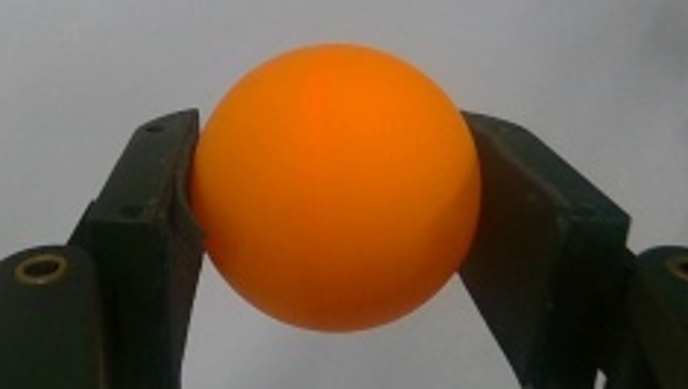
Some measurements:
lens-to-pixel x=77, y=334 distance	6.0 cm.
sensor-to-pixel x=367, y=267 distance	8.5 cm.
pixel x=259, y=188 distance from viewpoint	8.5 cm.
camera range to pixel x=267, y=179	8.4 cm.
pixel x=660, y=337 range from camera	7.1 cm.
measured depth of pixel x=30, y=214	21.6 cm.
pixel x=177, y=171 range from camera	8.8 cm.
